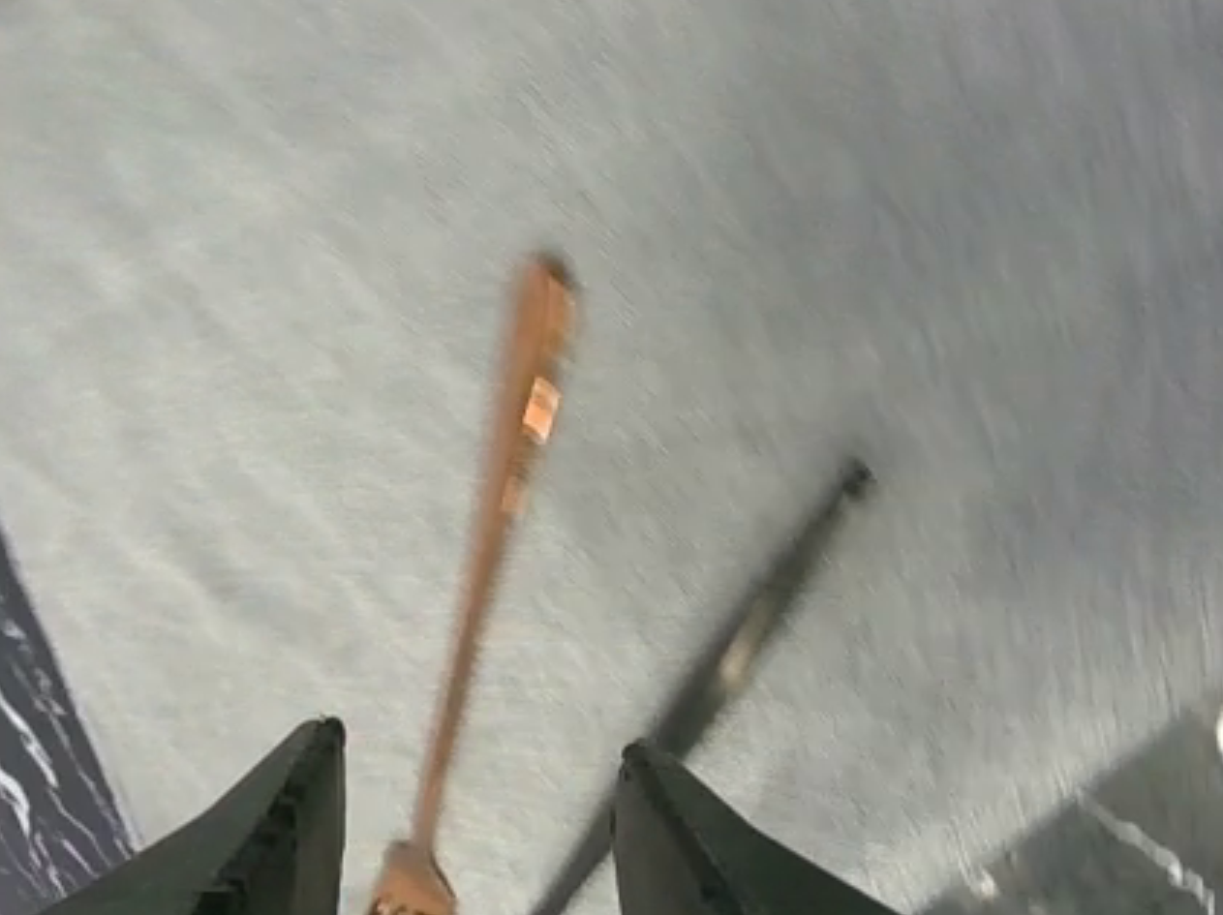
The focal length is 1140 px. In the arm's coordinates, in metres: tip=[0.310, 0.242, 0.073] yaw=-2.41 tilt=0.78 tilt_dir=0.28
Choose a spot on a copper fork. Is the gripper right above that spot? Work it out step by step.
Copper fork: at (408, 913)
Where the gripper would land: (722, 587)
Offset right in the picture ≈ -0.076 m
Offset up in the picture ≈ -0.125 m
Picture right, in the arm's axes = (cos(yaw), sin(yaw)) = (cos(-2.41), sin(-2.41)) = (-0.744, -0.668)
Picture up, in the arm's axes = (-sin(yaw), cos(yaw)) = (0.668, -0.744)
Move = offset right · picture right + offset up · picture up = -0.076 · (-0.744, -0.668) + (-0.125) · (0.668, -0.744) = (-0.027, 0.144) m
Goal = tip + move = (0.310, 0.242) + (-0.027, 0.144) = (0.283, 0.386) m
Length of the move = √((-0.027)² + 0.144²) = 0.147 m
Lined up (within 0.02 m)? 0.147 ≥ 0.02, so no
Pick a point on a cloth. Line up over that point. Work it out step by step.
Cloth: at (1003, 207)
Where the gripper would land: (722, 587)
Offset right in the picture ≈ 0.031 m
Offset up in the picture ≈ 0.065 m
Picture right, in the arm's axes = (cos(yaw), sin(yaw)) = (cos(-2.41), sin(-2.41)) = (-0.744, -0.668)
Picture up, in the arm's axes = (-sin(yaw), cos(yaw)) = (0.668, -0.744)
Move = offset right · picture right + offset up · picture up = 0.031 · (-0.744, -0.668) + 0.065 · (0.668, -0.744) = (0.020, -0.069) m
Goal = tip + move = (0.310, 0.242) + (0.020, -0.069) = (0.330, 0.173) m
Length of the move = √(0.020² + (-0.069)²) = 0.072 m
Lined up to begin with (within 0.02 m)? 0.072 ≥ 0.02, so no
